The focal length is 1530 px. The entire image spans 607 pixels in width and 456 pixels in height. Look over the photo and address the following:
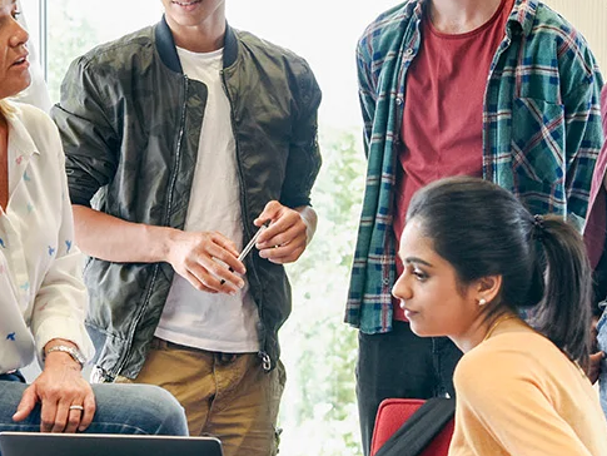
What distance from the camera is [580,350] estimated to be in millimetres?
2521

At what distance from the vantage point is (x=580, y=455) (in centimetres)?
221

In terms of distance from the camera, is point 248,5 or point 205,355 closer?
point 205,355

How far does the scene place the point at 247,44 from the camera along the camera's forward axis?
3497mm

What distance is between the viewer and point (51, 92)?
19.5 feet

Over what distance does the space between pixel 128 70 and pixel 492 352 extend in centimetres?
135

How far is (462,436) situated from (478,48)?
43.8 inches

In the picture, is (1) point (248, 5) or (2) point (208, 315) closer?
(2) point (208, 315)

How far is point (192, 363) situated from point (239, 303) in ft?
0.55

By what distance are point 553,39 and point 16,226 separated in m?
1.23

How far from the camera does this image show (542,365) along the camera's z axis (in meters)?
2.34

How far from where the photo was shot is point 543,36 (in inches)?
126

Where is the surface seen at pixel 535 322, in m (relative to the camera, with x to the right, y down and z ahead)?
(0.38, 0.16, 2.52)

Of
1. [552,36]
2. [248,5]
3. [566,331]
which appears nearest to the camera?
[566,331]

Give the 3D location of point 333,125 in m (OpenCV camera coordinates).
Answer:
(0.10, -0.35, 5.21)

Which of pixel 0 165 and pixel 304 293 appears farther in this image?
pixel 304 293

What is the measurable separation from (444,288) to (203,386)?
3.33 ft

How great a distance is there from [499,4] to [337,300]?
84.9 inches

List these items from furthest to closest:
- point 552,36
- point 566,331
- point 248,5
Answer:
1. point 248,5
2. point 552,36
3. point 566,331

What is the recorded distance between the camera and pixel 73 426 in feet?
8.16

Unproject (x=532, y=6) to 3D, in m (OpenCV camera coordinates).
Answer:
(0.49, -0.47, 3.25)

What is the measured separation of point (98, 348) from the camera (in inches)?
139

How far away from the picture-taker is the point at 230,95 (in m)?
3.41
